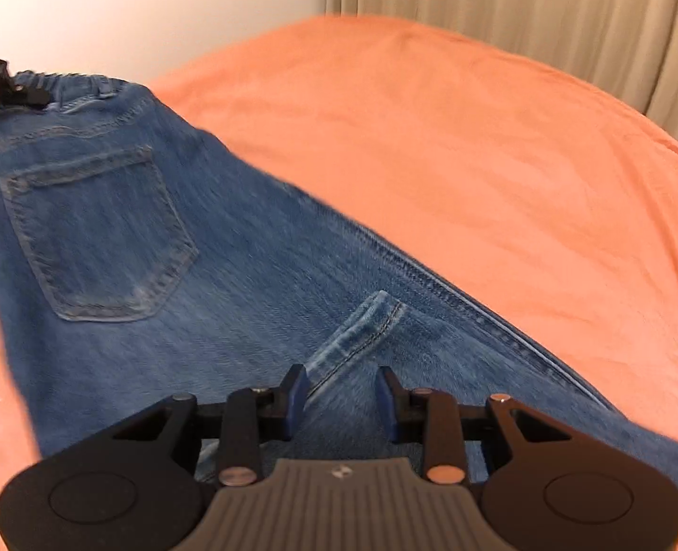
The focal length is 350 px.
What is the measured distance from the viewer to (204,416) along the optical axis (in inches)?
3.25

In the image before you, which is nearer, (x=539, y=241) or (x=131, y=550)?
(x=131, y=550)

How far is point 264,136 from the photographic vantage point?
0.347 meters

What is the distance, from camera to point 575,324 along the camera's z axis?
8.78 inches

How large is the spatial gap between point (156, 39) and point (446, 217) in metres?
1.111

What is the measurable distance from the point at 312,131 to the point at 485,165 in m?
0.184

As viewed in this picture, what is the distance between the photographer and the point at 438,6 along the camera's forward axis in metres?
0.985

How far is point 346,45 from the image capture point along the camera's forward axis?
1.788ft

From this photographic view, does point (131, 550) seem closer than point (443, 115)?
Yes

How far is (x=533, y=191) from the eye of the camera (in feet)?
1.010

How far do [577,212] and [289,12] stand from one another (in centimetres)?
137.8

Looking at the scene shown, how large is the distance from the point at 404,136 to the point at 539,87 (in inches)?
14.07

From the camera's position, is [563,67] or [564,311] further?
[563,67]

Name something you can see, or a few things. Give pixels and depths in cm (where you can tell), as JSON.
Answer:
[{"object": "hemmed cuff", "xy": [362, 330]}, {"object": "blue pants", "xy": [168, 302], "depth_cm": 21.4}]

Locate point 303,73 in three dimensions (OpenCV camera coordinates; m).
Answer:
(-0.053, -0.296, 0.452)

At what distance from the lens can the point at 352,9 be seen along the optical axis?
115.2 cm

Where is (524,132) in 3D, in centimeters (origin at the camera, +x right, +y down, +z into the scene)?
(23.5, -18.6, 37.8)

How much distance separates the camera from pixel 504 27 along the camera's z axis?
911 mm
